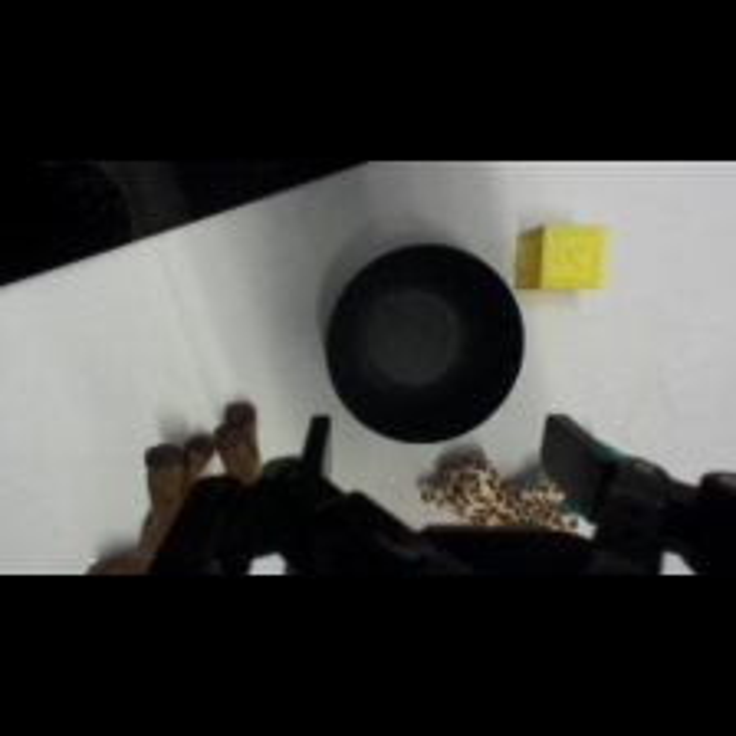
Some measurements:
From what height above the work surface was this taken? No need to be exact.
Roughly 41 cm
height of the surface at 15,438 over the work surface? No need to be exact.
Roughly 0 cm
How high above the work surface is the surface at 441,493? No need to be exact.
Roughly 3 cm
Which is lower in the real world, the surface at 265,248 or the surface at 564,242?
The surface at 265,248
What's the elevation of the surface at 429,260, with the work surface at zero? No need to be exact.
Roughly 4 cm
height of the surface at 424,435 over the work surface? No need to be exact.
Roughly 6 cm
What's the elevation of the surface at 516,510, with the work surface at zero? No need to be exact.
Roughly 5 cm
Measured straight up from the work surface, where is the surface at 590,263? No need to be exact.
Roughly 5 cm
